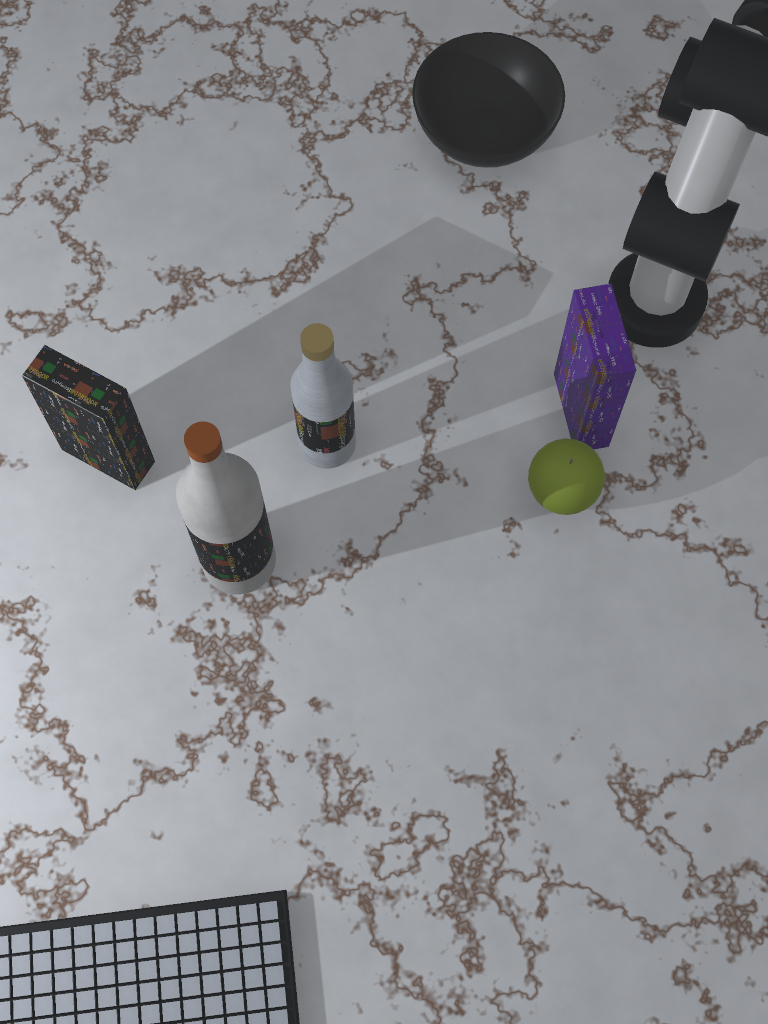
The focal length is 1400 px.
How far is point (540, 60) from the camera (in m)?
1.59
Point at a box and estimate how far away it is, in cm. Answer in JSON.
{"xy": [594, 366], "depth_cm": 131.4}
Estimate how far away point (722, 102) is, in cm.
128.5
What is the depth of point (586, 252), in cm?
156.3
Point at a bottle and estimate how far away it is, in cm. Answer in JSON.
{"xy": [323, 401], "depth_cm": 133.0}
